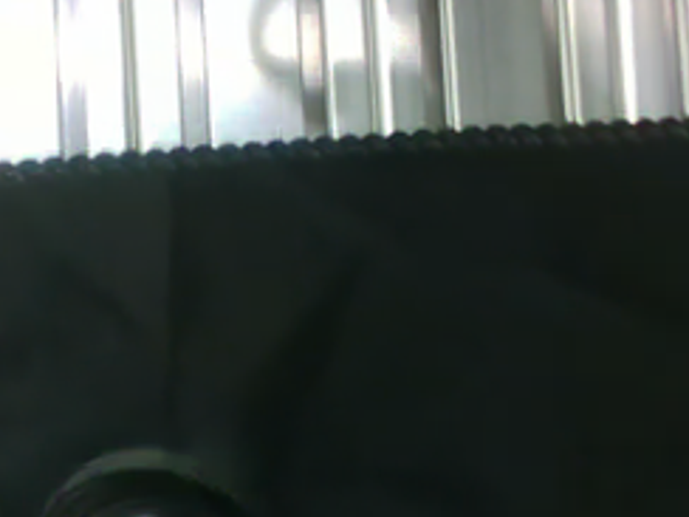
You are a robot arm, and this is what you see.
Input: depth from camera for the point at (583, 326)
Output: ~16.7 in
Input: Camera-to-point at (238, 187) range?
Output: ~16.0 in
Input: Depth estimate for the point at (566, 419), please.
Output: ~16.6 in
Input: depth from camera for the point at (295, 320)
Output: ~16.0 in
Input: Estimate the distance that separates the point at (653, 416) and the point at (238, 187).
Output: ~6.0 in
